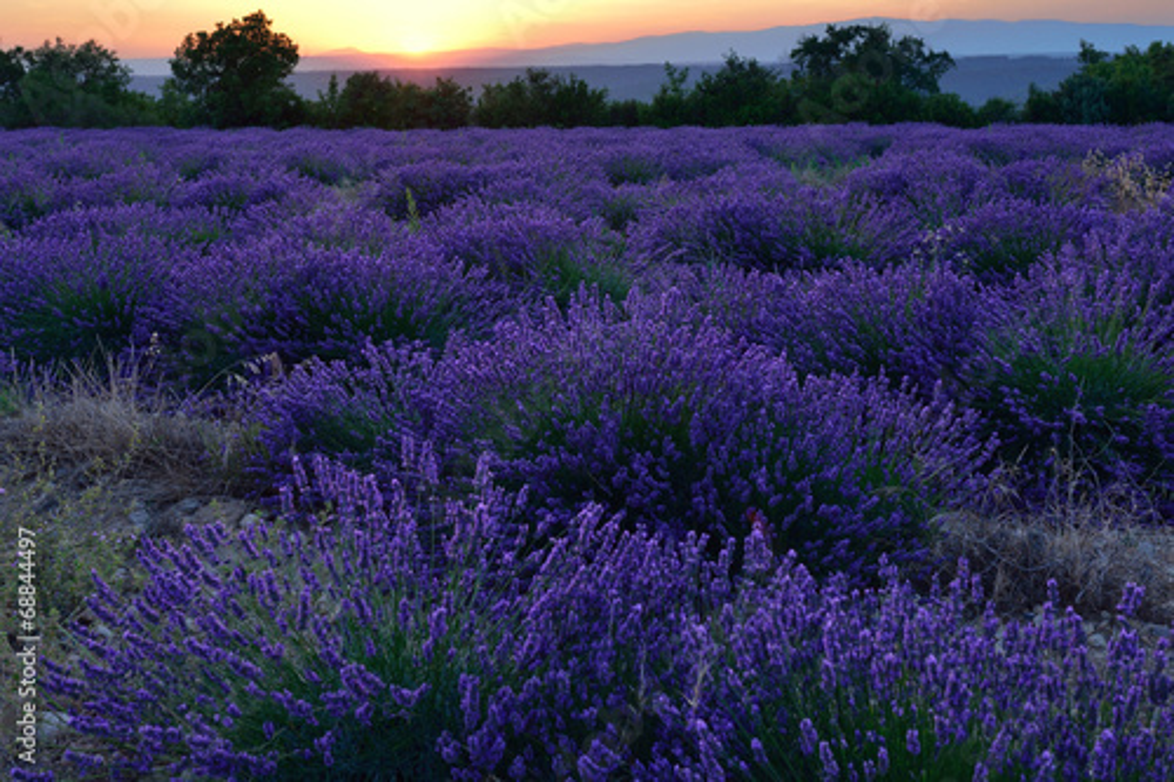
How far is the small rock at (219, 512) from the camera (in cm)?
311.5
